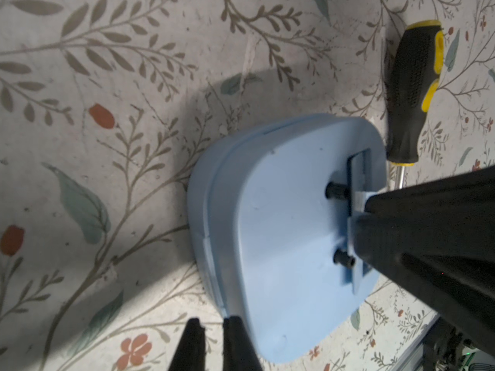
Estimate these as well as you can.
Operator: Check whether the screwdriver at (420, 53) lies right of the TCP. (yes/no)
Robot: Yes.
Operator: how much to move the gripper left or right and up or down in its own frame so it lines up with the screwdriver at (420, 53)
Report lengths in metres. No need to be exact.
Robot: 0.12 m to the right; 0.08 m up.
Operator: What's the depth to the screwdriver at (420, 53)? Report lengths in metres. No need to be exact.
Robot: 0.15 m.
